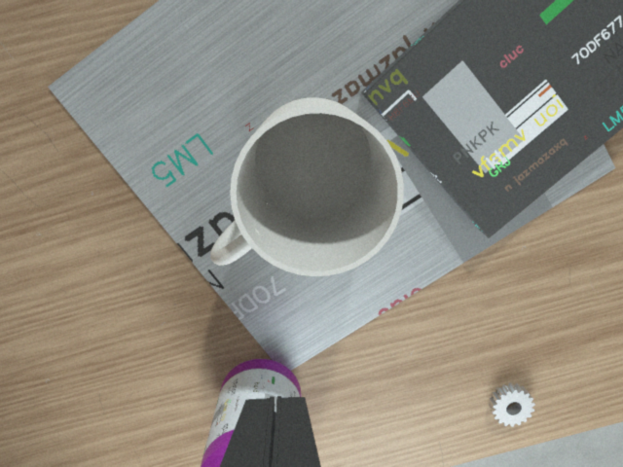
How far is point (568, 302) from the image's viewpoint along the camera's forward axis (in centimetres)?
40.7

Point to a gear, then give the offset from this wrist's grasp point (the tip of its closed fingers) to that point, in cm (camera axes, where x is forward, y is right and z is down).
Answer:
(514, 411), offset (29.5, 18.3, 10.6)

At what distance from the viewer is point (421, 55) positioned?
327mm

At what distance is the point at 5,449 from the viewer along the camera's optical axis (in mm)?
440

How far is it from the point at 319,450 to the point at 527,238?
0.253 metres

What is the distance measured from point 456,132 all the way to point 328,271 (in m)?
0.143

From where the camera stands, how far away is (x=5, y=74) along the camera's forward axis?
35.0cm

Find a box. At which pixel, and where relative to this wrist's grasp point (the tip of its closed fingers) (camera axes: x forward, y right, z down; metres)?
(536, 89), offset (0.200, 0.160, -0.142)

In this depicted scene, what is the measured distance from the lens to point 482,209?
35.9 cm

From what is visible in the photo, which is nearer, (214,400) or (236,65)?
(236,65)

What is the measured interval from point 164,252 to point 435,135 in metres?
0.217

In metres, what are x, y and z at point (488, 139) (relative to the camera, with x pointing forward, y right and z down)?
(0.344, 0.121, -0.064)

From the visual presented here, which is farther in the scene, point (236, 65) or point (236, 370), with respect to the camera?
point (236, 370)

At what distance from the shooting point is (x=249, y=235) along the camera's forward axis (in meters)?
0.268

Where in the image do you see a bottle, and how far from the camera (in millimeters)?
(235, 394), 375 millimeters

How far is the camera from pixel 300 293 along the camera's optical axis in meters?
0.399

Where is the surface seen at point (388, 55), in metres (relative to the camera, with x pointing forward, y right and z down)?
(0.347, 0.053, -0.122)

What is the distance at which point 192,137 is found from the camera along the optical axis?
362 mm

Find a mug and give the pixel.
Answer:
(312, 191)

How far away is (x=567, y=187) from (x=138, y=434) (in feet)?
1.321

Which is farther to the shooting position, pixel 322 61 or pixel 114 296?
pixel 114 296
